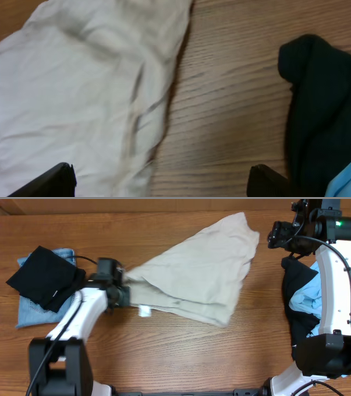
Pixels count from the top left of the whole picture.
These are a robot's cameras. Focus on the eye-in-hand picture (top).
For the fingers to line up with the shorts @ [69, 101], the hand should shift 13.1 cm left.
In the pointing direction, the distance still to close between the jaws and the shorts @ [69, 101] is 24.4 cm.
